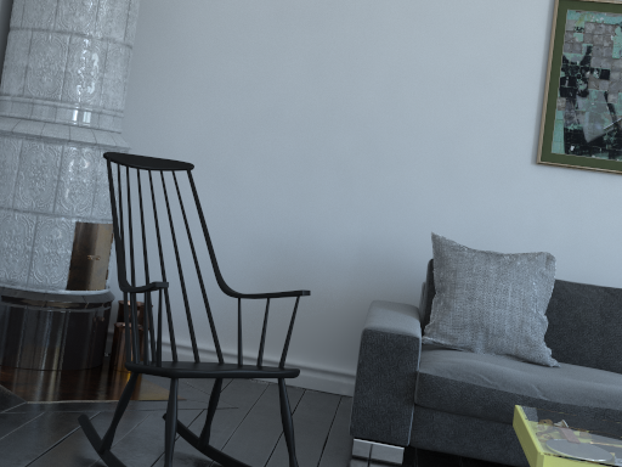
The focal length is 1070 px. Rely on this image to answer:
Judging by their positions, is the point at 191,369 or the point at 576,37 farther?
the point at 576,37

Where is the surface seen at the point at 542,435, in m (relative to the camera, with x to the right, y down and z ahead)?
(2.07, 1.79, 10.27)

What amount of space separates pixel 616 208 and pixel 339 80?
56.0 inches

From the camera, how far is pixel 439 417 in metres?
4.13

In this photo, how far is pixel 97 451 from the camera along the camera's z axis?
11.9ft

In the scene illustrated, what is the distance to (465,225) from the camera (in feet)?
17.2

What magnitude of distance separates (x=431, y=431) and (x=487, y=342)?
0.57 metres

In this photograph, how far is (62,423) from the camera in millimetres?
3973

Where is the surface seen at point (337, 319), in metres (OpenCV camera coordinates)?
(0.12, 0.40, 5.31)

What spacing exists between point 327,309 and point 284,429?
1.80m

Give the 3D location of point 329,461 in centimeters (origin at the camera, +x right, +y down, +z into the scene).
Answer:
(6, 82, 407)

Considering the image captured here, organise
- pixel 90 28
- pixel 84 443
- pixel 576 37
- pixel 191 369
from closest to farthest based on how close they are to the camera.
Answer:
pixel 191 369 < pixel 84 443 < pixel 90 28 < pixel 576 37

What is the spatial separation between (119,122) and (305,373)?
1.50m

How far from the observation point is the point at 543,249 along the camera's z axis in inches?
205

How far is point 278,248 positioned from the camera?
5321mm

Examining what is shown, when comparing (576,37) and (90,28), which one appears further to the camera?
(576,37)

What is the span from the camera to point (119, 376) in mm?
4918

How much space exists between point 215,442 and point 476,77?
7.26ft

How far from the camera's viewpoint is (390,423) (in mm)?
4144

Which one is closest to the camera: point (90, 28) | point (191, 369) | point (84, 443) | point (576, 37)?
point (191, 369)

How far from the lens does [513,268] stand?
183 inches

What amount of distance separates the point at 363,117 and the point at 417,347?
1499 mm
